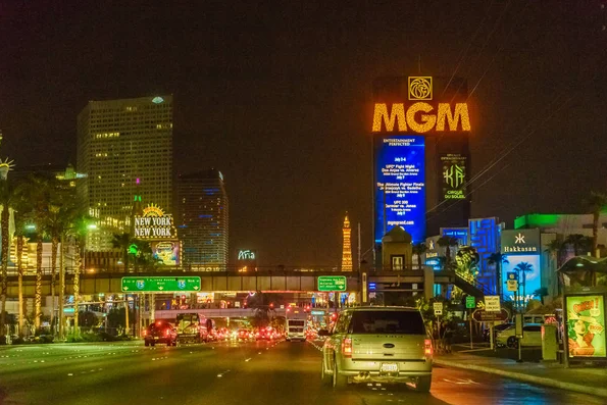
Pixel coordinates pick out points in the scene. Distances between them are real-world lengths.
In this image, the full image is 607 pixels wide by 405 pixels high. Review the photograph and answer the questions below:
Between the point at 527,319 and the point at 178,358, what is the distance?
33848 millimetres

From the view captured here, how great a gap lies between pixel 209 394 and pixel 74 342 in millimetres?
54872

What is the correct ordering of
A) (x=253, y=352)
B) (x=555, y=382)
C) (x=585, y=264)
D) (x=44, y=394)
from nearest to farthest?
(x=44, y=394)
(x=555, y=382)
(x=585, y=264)
(x=253, y=352)

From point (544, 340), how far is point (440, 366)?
4.47 metres

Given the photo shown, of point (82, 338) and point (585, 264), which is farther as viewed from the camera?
point (82, 338)

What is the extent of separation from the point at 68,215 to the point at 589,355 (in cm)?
5961

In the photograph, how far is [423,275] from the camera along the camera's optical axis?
7768 centimetres

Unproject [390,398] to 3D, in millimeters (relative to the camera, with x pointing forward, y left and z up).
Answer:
(18559, -1832, -4140)

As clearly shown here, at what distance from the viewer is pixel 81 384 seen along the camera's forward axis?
2247 cm

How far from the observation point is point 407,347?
63.7 feet

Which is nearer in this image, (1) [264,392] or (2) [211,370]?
(1) [264,392]

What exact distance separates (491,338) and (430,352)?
83.2 ft

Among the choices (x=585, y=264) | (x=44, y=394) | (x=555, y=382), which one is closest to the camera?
(x=44, y=394)

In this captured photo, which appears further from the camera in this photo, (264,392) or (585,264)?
(585,264)

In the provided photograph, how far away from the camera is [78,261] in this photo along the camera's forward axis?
79.4m

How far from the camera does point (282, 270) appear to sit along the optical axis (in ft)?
256

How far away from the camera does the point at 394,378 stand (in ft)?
64.0

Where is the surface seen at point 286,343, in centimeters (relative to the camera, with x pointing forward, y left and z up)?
(7468, 147, -1197)

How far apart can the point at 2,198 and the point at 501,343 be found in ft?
144

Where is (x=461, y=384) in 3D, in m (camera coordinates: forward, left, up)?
(23.89, -4.30, -4.94)

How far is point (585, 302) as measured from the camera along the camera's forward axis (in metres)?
26.8

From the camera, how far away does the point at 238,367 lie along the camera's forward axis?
30.0 m

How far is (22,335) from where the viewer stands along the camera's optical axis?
2847 inches
